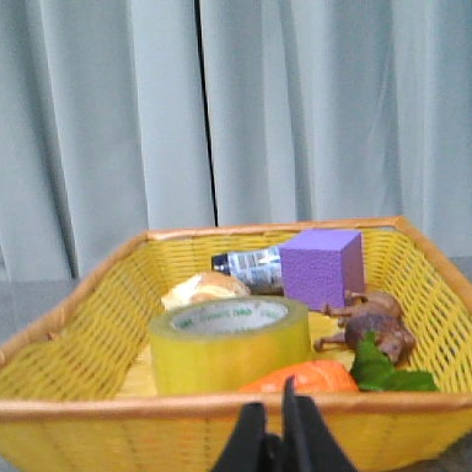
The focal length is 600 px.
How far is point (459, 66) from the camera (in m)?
0.71
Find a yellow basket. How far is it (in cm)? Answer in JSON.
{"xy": [37, 425], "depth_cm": 28.5}
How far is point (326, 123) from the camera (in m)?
0.72
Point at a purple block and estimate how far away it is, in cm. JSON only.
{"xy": [321, 267], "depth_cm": 53.6}
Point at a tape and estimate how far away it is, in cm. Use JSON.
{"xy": [229, 341], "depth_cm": 36.7}
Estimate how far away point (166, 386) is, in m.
0.39
